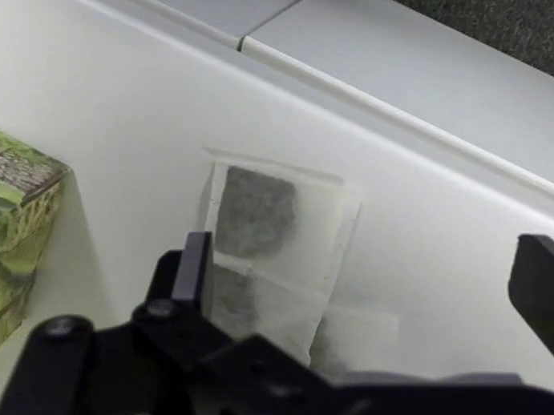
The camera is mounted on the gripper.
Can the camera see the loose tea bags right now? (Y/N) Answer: Y
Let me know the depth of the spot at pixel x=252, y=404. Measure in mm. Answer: 87 mm
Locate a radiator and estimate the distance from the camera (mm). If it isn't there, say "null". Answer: null
